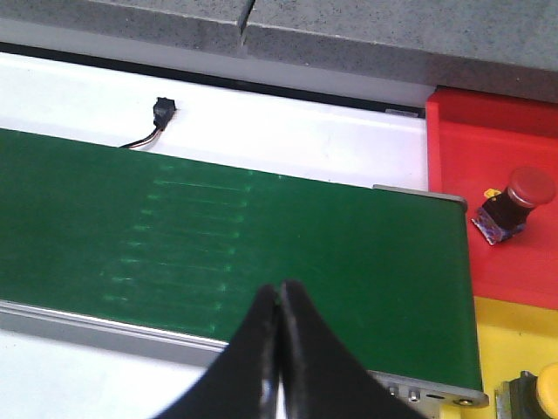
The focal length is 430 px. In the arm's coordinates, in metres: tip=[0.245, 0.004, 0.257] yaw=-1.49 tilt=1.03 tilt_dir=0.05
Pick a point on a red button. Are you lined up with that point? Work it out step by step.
Red button: pixel (516, 201)
Spot straight below the gripper: below the image
Offset right in the image ≈ 0.207 m
Offset up in the image ≈ 0.178 m
Image right, in the arm's axes = (cos(yaw), sin(yaw)) = (cos(-1.49), sin(-1.49)) = (0.081, -0.997)
Image up, in the arm's axes = (-sin(yaw), cos(yaw)) = (0.997, 0.081)
Move = offset right * image right + offset up * image up = 0.207 * (0.081, -0.997) + 0.178 * (0.997, 0.081) = (0.194, -0.192) m
Goal = tip + move = (0.245, 0.004) + (0.194, -0.192) = (0.439, -0.188) m
Length of the move = sqrt(0.194^2 + (-0.192)^2) = 0.273 m
Lined up (within 0.02 m)? 0.273 >= 0.02, so no
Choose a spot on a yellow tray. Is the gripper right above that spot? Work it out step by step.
Yellow tray: pixel (510, 341)
Spot straight below the gripper: below the image
Offset right in the image ≈ 0.200 m
Offset up in the image ≈ 0.084 m
Image right, in the arm's axes = (cos(yaw), sin(yaw)) = (cos(-1.49), sin(-1.49)) = (0.081, -0.997)
Image up, in the arm's axes = (-sin(yaw), cos(yaw)) = (0.997, 0.081)
Move = offset right * image right + offset up * image up = 0.200 * (0.081, -0.997) + 0.084 * (0.997, 0.081) = (0.100, -0.193) m
Goal = tip + move = (0.245, 0.004) + (0.100, -0.193) = (0.345, -0.189) m
Length of the move = sqrt(0.100^2 + (-0.193)^2) = 0.217 m
Lined up (within 0.02 m)? 0.217 >= 0.02, so no
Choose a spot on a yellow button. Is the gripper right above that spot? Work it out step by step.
Yellow button: pixel (545, 391)
Spot straight below the gripper: below the image
Offset right in the image ≈ 0.170 m
Offset up in the image ≈ 0.025 m
Image right, in the arm's axes = (cos(yaw), sin(yaw)) = (cos(-1.49), sin(-1.49)) = (0.081, -0.997)
Image up, in the arm's axes = (-sin(yaw), cos(yaw)) = (0.997, 0.081)
Move = offset right * image right + offset up * image up = 0.170 * (0.081, -0.997) + 0.025 * (0.997, 0.081) = (0.039, -0.167) m
Goal = tip + move = (0.245, 0.004) + (0.039, -0.167) = (0.284, -0.163) m
Length of the move = sqrt(0.039^2 + (-0.167)^2) = 0.171 m
Lined up (within 0.02 m)? 0.171 >= 0.02, so no
